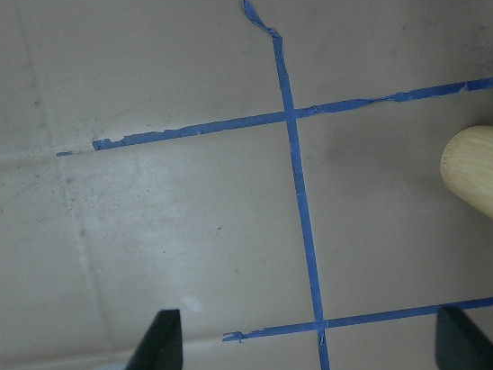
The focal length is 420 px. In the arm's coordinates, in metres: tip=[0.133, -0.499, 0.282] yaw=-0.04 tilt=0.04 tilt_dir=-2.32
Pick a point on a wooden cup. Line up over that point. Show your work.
Wooden cup: at (489, 176)
Where the gripper would land: (295, 188)
Offset right in the image ≈ 0.153 m
Offset up in the image ≈ 0.026 m
Image right, in the arm's axes = (cos(yaw), sin(yaw)) = (cos(-0.04), sin(-0.04)) = (0.999, -0.040)
Image up, in the arm's axes = (-sin(yaw), cos(yaw)) = (0.040, 0.999)
Move = offset right * image right + offset up * image up = 0.153 * (0.999, -0.040) + 0.026 * (0.040, 0.999) = (0.154, 0.020) m
Goal = tip + move = (0.133, -0.499) + (0.154, 0.020) = (0.287, -0.479) m
Length of the move = sqrt(0.154^2 + 0.020^2) = 0.155 m
Lined up to begin with (within 0.02 m)? 0.155 >= 0.02, so no
